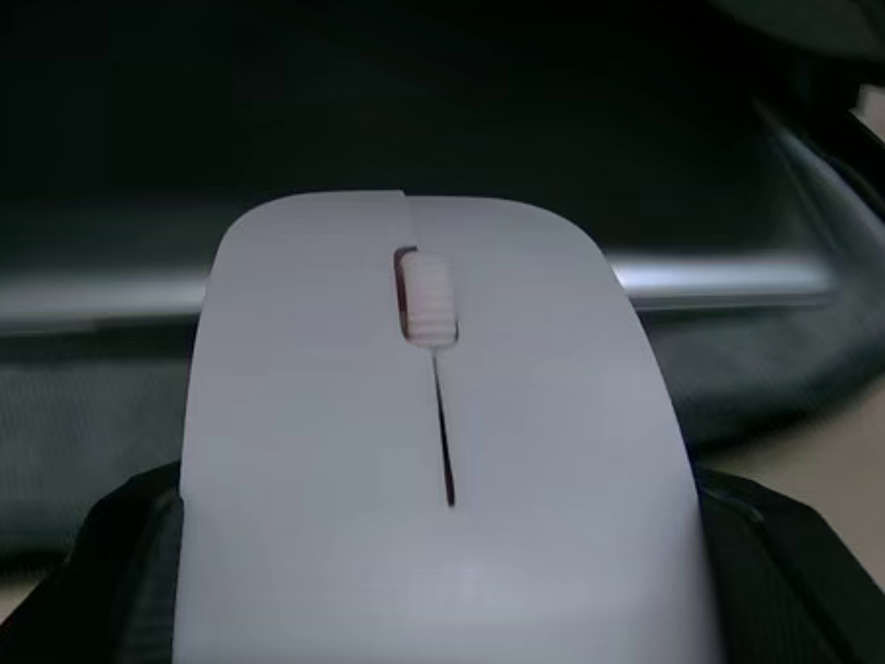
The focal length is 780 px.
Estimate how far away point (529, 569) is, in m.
0.076
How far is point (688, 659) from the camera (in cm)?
7.4
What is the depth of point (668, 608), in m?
0.076
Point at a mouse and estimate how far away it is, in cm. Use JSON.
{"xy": [447, 659], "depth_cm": 7.2}
